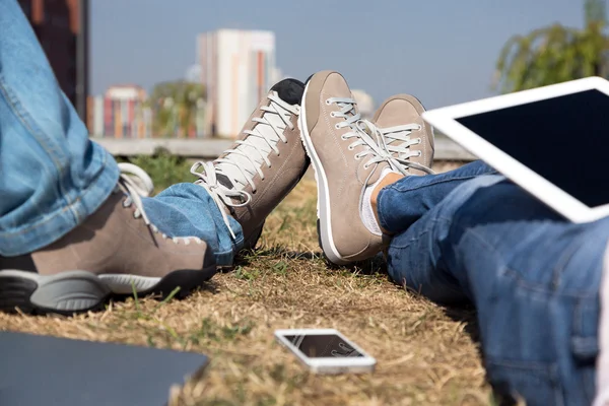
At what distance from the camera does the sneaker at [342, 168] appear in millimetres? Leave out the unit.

1230

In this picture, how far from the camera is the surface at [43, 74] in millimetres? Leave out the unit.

894

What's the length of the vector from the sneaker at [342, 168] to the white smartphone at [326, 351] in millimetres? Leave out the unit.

384

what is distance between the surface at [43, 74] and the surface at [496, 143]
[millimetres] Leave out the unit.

450

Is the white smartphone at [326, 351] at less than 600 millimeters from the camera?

No

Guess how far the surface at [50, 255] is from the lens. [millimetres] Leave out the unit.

927

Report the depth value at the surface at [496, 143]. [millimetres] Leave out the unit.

870

